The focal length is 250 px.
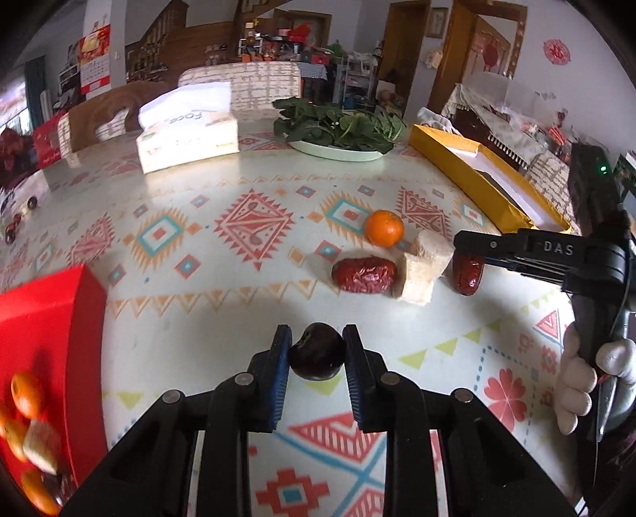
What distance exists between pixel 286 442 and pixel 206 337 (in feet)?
0.26

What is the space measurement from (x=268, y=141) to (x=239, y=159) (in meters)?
0.07

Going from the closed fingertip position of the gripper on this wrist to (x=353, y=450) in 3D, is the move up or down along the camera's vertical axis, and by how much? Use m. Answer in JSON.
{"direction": "down", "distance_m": 0.063}

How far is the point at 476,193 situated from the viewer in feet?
0.94

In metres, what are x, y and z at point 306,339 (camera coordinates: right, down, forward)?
(-0.005, 0.032, 0.106)

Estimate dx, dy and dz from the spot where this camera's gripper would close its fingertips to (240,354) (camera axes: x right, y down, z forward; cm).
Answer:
(-4.5, 1.6, 0.3)

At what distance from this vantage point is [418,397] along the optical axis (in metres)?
0.06

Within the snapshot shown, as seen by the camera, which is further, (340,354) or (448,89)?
(448,89)

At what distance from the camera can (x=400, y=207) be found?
0.25 meters

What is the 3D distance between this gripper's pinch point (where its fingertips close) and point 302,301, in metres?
0.04

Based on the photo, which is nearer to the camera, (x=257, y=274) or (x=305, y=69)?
(x=257, y=274)

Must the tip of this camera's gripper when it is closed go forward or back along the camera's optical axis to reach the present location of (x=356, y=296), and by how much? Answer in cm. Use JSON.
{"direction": "forward", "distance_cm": 4.1}

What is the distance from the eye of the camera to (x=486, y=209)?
0.907 ft

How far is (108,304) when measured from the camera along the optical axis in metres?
0.14

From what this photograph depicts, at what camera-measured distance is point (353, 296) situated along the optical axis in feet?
0.56

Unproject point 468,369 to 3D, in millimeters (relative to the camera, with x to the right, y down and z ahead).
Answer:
(107, 72, 139)

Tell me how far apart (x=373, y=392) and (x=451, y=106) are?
6.389 ft

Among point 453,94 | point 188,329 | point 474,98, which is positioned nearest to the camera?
point 188,329

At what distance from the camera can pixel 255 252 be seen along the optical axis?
0.613 ft

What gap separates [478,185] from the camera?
0.28 meters

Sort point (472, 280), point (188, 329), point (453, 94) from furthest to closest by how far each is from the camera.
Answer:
point (453, 94) → point (472, 280) → point (188, 329)

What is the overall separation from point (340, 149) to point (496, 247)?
232 mm

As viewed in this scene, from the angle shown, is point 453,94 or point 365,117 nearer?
point 365,117

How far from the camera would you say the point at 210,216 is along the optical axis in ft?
0.69

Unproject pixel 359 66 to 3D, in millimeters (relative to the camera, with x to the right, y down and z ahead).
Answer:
(627, -3010, 2689)

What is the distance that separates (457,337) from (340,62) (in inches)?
158.64

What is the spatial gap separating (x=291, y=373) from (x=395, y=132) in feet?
1.18
